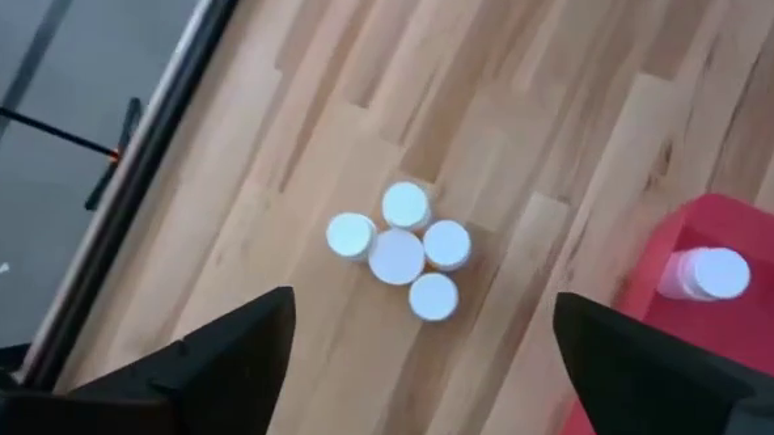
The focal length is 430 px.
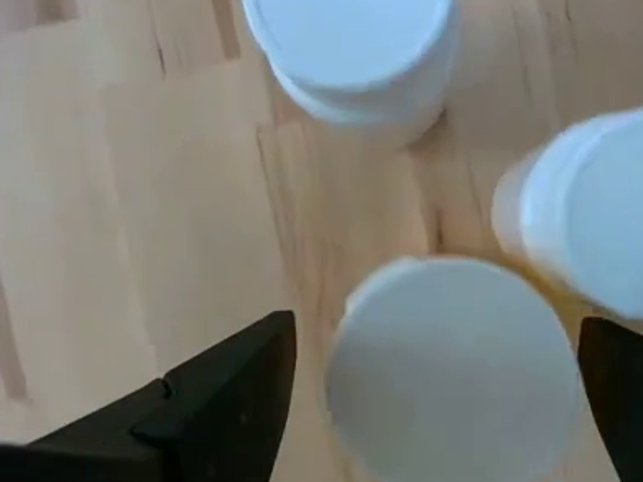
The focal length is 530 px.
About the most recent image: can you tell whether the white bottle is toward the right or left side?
Right.
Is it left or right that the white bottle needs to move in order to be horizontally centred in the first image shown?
Left.
